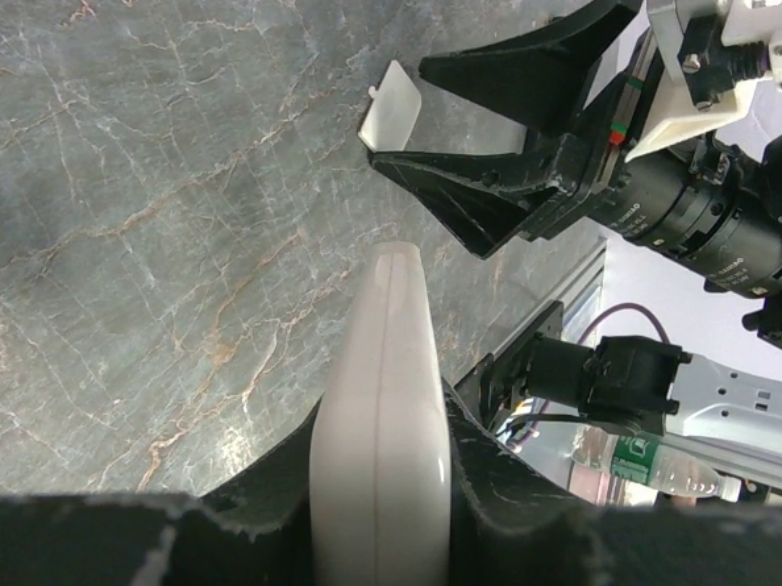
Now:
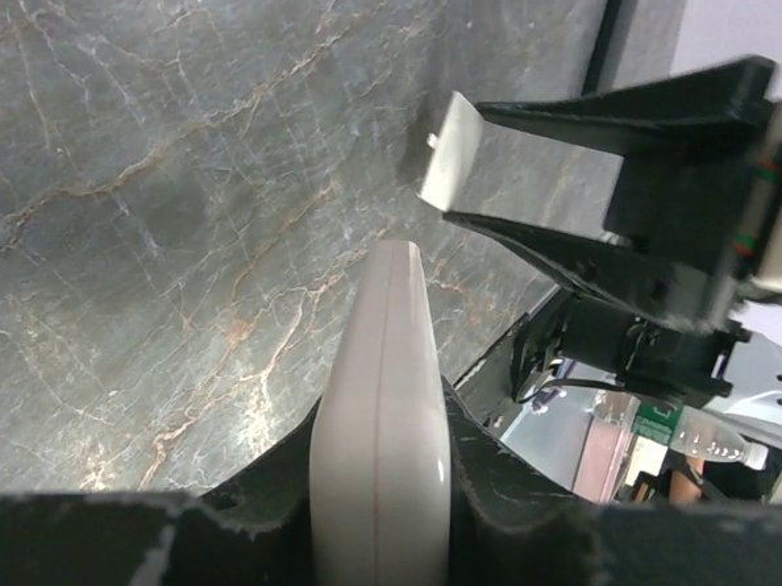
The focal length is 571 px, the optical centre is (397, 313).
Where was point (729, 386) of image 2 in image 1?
[677, 404]
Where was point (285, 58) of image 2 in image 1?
[255, 131]
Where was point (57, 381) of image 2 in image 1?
[72, 387]
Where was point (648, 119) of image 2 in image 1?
moved
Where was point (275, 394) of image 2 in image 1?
[255, 413]
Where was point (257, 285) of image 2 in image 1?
[237, 315]
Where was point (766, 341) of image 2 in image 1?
[706, 361]
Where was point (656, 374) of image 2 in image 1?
[612, 401]
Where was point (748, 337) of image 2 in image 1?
[689, 359]
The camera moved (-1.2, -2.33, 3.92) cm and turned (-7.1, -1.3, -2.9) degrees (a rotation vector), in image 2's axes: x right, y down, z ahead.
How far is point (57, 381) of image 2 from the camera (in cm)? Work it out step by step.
Match in image 1: (72, 387)
Lens distortion: small
Corrected for the turn = (72, 387) rotated by (7.1, 1.3, 2.9) degrees = (89, 300)
Shift in y = 300 - 381 = -81 px
Pixels from centre = 300 - 313 = -13 px
Depth = (focal length * move down - pixels from centre * move ahead) / shift = (571 * (-2.33) - (-13) * 3.92) / (-81) = (-1330.43 - (-50.96)) / (-81) = -1279.47 / (-81) = 15.8 cm
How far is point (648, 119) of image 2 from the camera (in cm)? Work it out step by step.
Match in image 1: it moved, so can't triangulate
Depth by eye ≈ 21.1 cm
